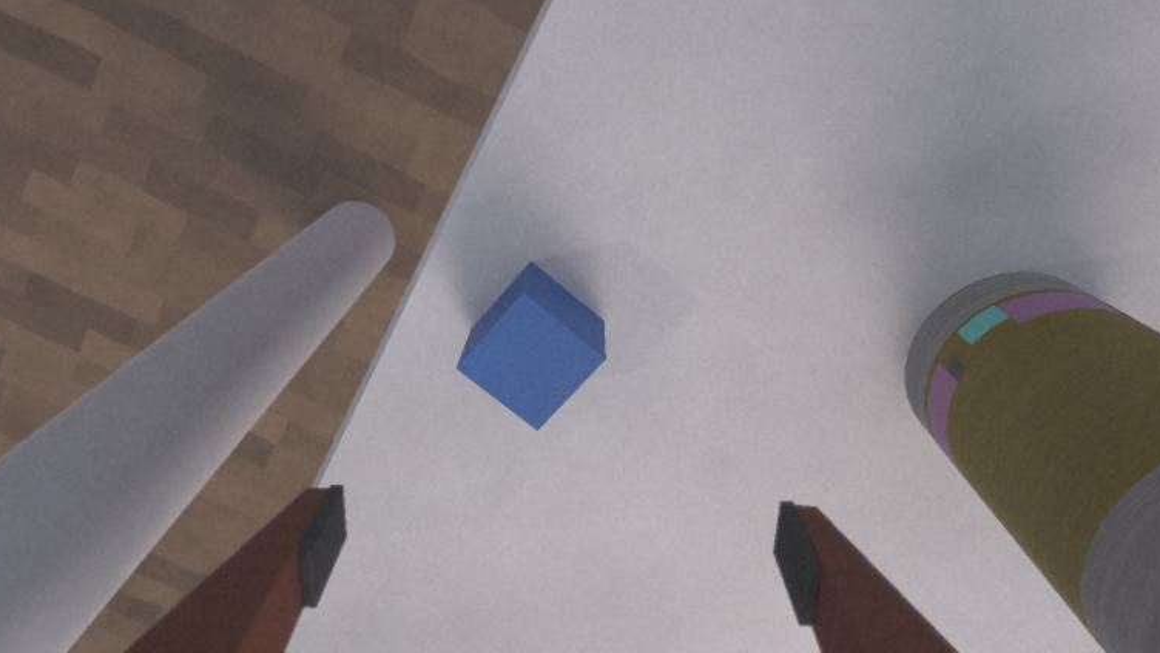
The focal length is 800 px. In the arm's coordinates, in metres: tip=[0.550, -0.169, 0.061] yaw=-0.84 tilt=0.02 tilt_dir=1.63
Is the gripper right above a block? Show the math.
Block: pixel (534, 346)
Going straight down, the gripper lands at: (573, 292)
Error right in the image ≈ -0.010 m
Error up in the image ≈ -0.006 m
Image right, in the arm's axes = (cos(yaw), sin(yaw)) = (cos(-0.84), sin(-0.84)) = (0.667, -0.745)
Image up, in the arm's axes = (-sin(yaw), cos(yaw)) = (0.745, 0.667)
Move = error right · image right + error up · image up = -0.010 · (0.667, -0.745) + (-0.006) · (0.745, 0.667) = (-0.011, 0.003) m
New position = tip + move = (0.550, -0.169) + (-0.011, 0.003) = (0.539, -0.166) m
Length of the move = √((-0.011)² + 0.003²) = 0.011 m
Lined up (within 0.02 m)? 0.011 < 0.02, so yes
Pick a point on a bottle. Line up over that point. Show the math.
Bottle: pixel (1083, 451)
Going straight down, the gripper lands at: (573, 292)
Error right in the image ≈ 0.103 m
Error up in the image ≈ -0.004 m
Image right, in the arm's axes = (cos(yaw), sin(yaw)) = (cos(-0.84), sin(-0.84)) = (0.667, -0.745)
Image up, in the arm's axes = (-sin(yaw), cos(yaw)) = (0.745, 0.667)
Move = error right · image right + error up · image up = 0.103 · (0.667, -0.745) + (-0.004) · (0.745, 0.667) = (0.066, -0.079) m
New position = tip + move = (0.550, -0.169) + (0.066, -0.079) = (0.616, -0.248) m
Length of the move = √(0.066² + (-0.079)²) = 0.103 m
Lined up already (within 0.02 m)? 0.103 ≥ 0.02, so no
